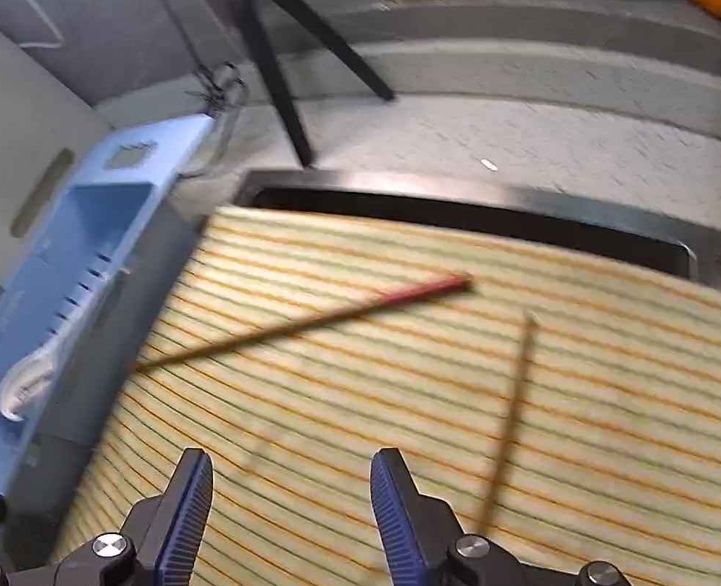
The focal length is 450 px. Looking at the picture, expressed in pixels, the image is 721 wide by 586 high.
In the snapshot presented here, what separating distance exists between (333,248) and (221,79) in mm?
293

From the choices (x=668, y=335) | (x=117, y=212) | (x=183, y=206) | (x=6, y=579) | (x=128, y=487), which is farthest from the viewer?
(x=183, y=206)

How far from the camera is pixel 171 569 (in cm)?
6.3

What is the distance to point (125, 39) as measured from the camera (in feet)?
1.300

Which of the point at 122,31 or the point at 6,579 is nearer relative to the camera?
the point at 6,579

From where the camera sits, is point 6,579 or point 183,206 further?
point 183,206

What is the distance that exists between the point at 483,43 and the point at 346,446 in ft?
0.953

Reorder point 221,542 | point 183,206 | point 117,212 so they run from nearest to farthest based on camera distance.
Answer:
point 221,542 < point 117,212 < point 183,206

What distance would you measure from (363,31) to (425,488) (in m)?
0.329

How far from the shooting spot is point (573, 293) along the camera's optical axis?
19.7 cm

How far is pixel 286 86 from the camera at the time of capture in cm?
31.3

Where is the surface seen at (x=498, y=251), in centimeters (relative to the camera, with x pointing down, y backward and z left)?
(-2.1, -22.0, -7.0)

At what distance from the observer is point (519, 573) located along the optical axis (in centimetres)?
6.5

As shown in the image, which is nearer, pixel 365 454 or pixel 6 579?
pixel 6 579

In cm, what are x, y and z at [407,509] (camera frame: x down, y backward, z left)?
(4.3, -8.5, -1.1)

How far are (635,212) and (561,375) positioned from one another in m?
0.134

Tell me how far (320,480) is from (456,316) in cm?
10.0

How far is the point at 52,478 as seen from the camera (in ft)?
0.759

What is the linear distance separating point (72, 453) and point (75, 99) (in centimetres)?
49.4

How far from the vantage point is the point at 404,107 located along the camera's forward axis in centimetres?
35.6

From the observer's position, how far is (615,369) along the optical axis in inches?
6.86

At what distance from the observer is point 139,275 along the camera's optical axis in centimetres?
26.9

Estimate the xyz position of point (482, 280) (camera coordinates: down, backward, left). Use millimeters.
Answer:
(-7, -217, -60)
